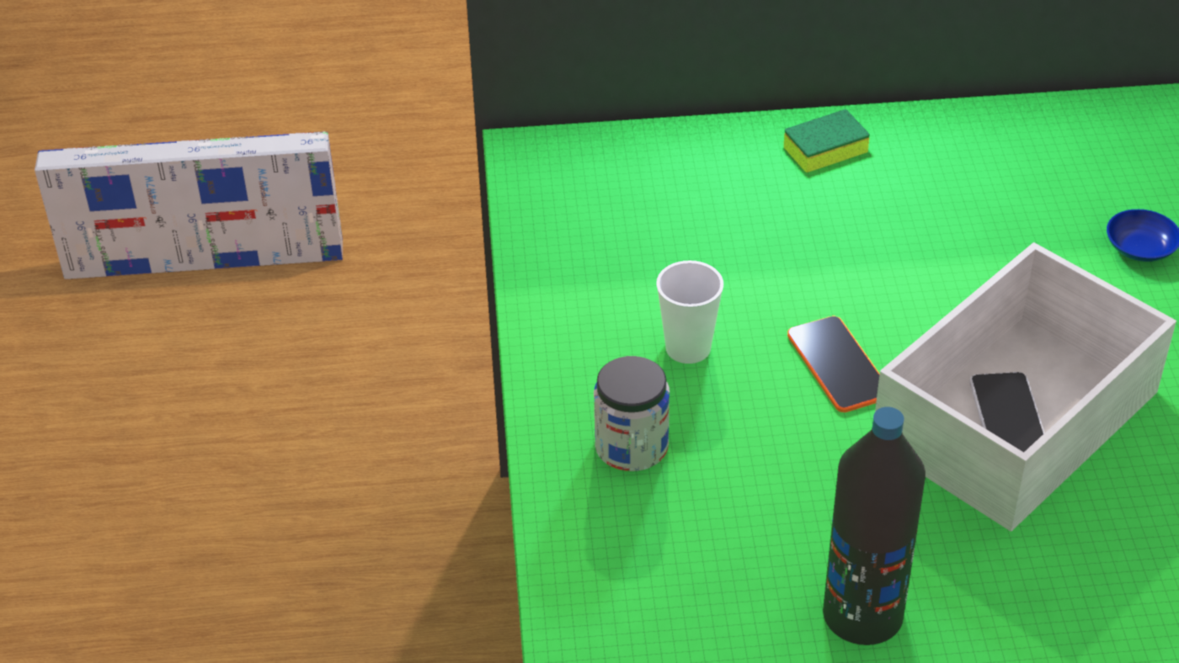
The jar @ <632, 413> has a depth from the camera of two hundred twenty-five centimetres.
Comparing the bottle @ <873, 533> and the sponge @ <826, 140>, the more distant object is the sponge.
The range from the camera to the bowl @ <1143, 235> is two hundred fifty-nine centimetres.
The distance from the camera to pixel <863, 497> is one hundred ninety-eight centimetres.
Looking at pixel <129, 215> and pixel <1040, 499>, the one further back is pixel <129, 215>.
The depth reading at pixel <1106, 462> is two hundred thirty-two centimetres.
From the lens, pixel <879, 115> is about two hundred seventy-nine centimetres away.
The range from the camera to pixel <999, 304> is two hundred forty-one centimetres.
